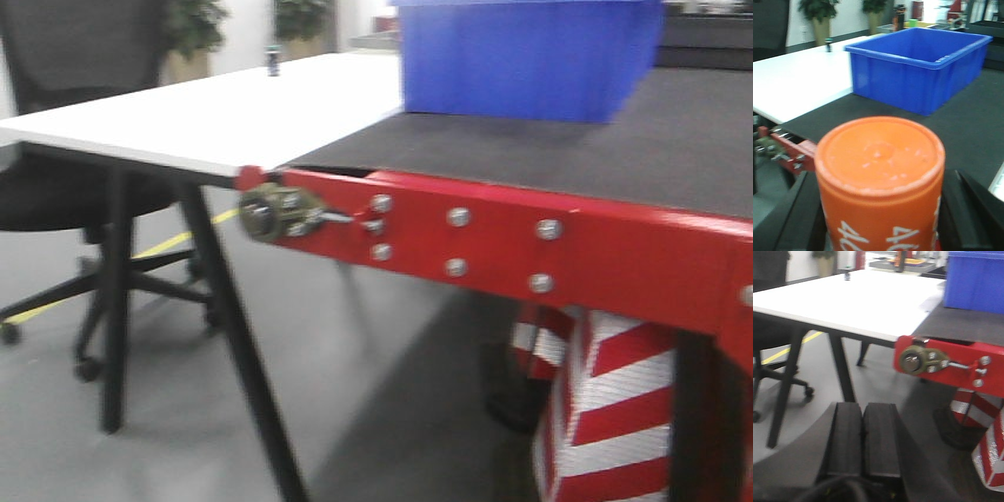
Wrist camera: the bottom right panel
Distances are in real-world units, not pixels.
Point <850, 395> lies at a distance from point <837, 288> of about four hundred ninety millimetres.
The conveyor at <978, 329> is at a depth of six hundred fifty-seven millimetres.
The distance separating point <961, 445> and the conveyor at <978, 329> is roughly one thousand forty-two millimetres.
